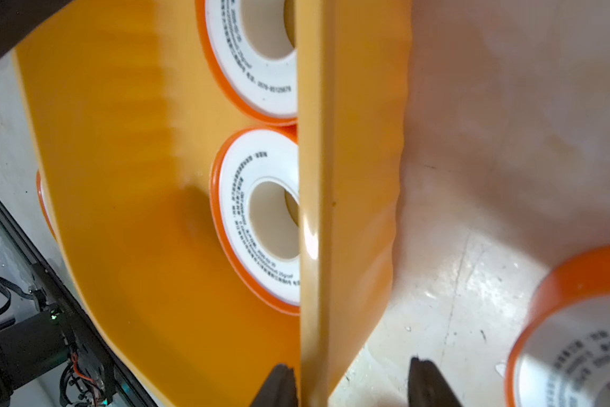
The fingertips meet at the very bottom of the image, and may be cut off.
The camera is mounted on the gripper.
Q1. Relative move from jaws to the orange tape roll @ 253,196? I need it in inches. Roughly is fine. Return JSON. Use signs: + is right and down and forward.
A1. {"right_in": -2, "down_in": -1, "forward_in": 3}

